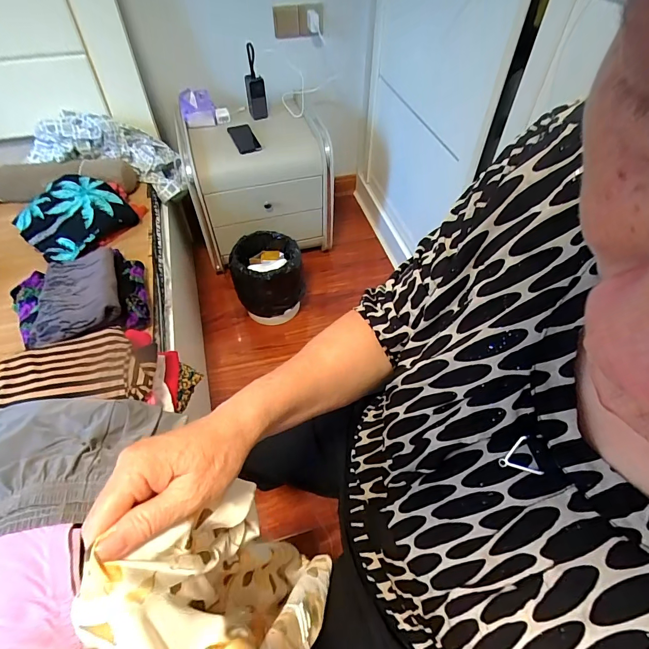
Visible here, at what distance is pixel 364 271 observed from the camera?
1.544m

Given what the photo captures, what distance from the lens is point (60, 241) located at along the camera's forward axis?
39.32 inches

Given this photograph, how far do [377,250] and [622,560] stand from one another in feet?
4.950

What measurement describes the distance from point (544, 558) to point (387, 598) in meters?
0.220

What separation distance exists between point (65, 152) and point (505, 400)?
4.710 feet

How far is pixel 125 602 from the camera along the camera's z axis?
23.4cm

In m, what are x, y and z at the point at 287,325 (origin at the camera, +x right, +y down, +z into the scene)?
(-0.132, 0.005, 1.377)

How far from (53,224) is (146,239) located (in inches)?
9.18

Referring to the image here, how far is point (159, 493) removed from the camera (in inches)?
9.92

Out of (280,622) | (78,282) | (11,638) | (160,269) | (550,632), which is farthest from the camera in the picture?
(160,269)

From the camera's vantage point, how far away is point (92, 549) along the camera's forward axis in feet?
0.730

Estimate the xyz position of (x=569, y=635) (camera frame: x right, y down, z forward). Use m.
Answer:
(0.135, 0.171, 0.212)

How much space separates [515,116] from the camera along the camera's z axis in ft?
2.858

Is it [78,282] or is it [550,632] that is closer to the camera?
[550,632]

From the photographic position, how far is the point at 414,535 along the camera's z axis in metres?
0.305

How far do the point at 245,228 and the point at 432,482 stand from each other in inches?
49.42

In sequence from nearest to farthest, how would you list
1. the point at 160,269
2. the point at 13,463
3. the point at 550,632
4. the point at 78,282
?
the point at 550,632, the point at 13,463, the point at 78,282, the point at 160,269

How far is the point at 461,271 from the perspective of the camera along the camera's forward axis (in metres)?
0.284

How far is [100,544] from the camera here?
0.224 m

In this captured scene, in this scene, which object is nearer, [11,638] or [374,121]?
[11,638]

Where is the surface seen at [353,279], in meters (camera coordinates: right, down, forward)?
(0.115, -0.179, 1.535)

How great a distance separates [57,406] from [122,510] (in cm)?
46.0

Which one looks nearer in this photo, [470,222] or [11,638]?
[470,222]
